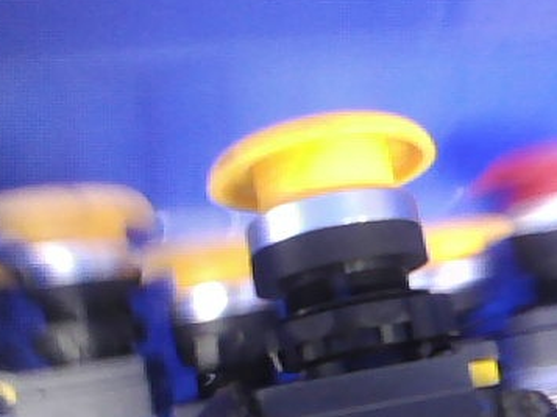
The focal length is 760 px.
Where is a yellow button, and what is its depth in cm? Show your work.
Location: (329, 152)
Edge pixels: (208, 179), (430, 136)
Span in pixels = sqrt((430 - 208)^2 + (179 - 136)^2) = 226 px
Physical span ≈ 3.5 cm
Depth = focal length * physical span / span in pixels = 760 * 3.5 / 226 = 11.8 cm
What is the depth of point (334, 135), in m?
0.110
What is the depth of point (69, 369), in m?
0.208
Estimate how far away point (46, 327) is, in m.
0.210
